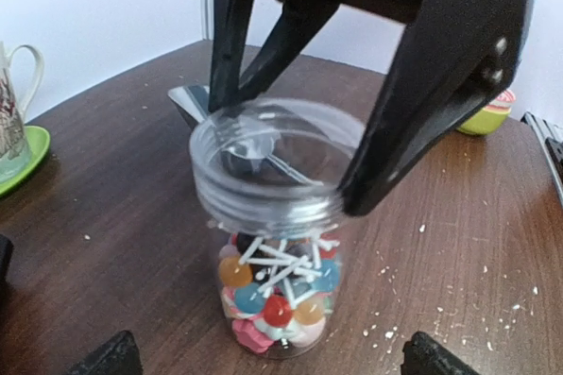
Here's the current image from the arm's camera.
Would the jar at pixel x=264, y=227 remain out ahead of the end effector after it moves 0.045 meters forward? No
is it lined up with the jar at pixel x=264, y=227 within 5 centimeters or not Yes
